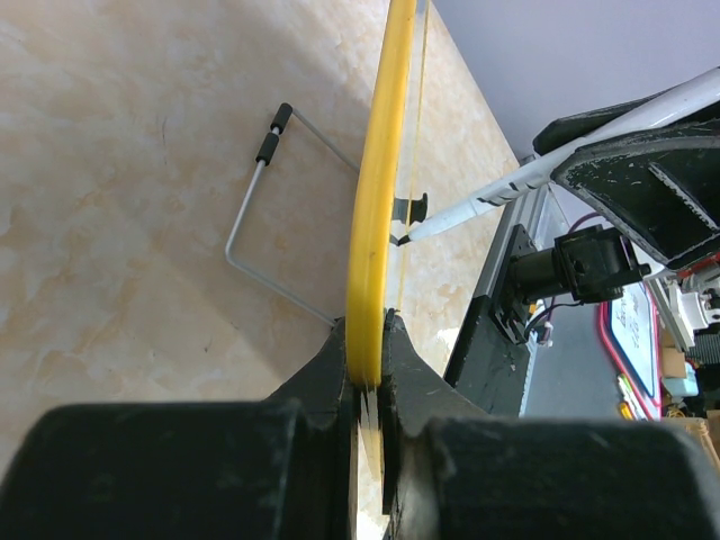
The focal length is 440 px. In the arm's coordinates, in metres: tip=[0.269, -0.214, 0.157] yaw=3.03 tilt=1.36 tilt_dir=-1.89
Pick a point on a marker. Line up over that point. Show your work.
Marker: pixel (691, 96)
Going straight down, the gripper lands at: (194, 375)
Gap right in the image ~ 0.057 m
Gap up in the image ~ 0.073 m
Image right, in the arm's axes = (cos(yaw), sin(yaw)) = (cos(3.03), sin(3.03)) = (-0.994, 0.111)
Image up, in the arm's axes = (-sin(yaw), cos(yaw)) = (-0.111, -0.994)
Move = gap right * image right + gap up * image up = 0.057 * (-0.994, 0.111) + 0.073 * (-0.111, -0.994) = (-0.065, -0.066) m
Goal = tip + move = (0.269, -0.214) + (-0.065, -0.066) = (0.204, -0.280) m
Distance to move = sqrt((-0.065)**2 + (-0.066)**2) = 0.093 m
Lined up already (within 0.02 m)? 0.093 >= 0.02, so no
